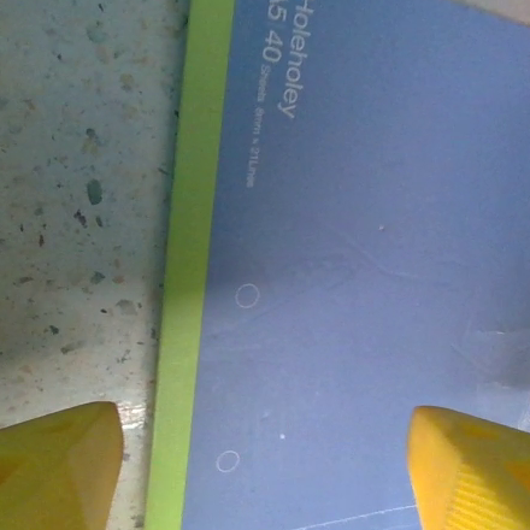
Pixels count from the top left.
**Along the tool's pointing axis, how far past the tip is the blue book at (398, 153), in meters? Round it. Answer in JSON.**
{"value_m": 0.06}

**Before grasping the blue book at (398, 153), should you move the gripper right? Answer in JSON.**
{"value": true}

